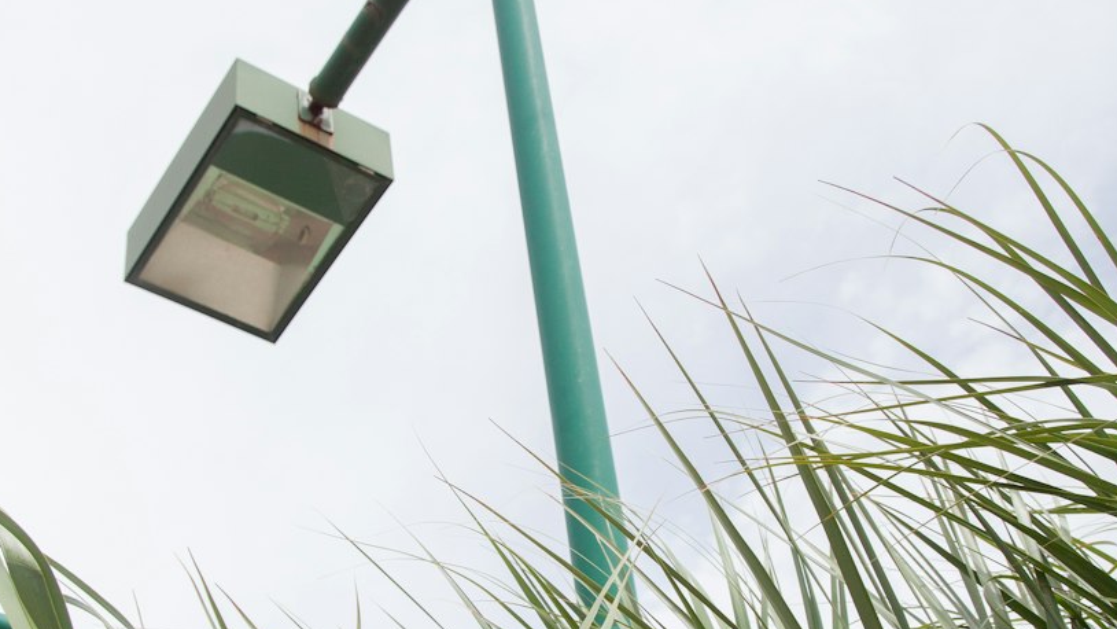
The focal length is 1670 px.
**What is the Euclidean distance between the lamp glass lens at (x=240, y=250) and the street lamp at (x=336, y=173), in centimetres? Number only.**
37

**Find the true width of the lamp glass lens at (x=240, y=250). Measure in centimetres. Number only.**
39

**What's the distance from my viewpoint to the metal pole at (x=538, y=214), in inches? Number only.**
139

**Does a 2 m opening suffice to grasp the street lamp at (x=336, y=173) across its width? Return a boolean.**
true

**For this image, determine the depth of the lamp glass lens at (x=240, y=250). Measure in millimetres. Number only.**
4369

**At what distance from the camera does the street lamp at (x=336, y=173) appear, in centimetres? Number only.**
419

